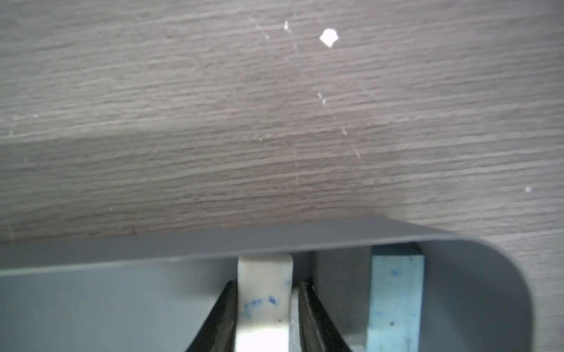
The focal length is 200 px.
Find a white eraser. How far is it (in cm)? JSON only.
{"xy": [263, 273], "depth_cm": 8.1}
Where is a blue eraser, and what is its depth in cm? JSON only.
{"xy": [398, 260], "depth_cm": 8.5}
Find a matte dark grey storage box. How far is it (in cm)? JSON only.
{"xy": [120, 294], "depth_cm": 10.2}
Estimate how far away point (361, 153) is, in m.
0.094
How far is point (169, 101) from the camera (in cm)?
9.3
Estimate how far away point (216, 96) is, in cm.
9.3
